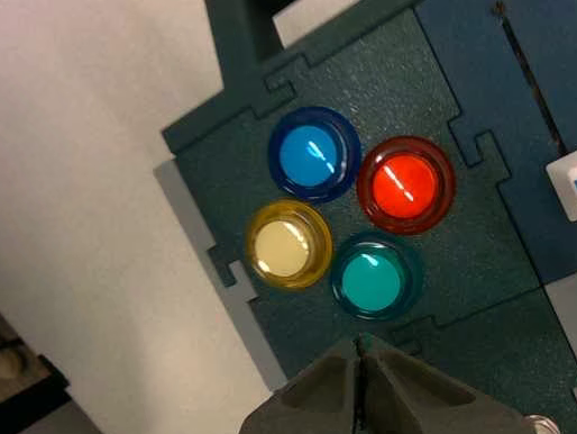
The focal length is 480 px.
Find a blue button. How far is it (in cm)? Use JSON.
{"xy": [307, 150], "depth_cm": 15.8}
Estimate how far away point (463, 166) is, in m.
0.156
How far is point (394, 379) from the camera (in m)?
0.101
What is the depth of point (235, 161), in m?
0.174
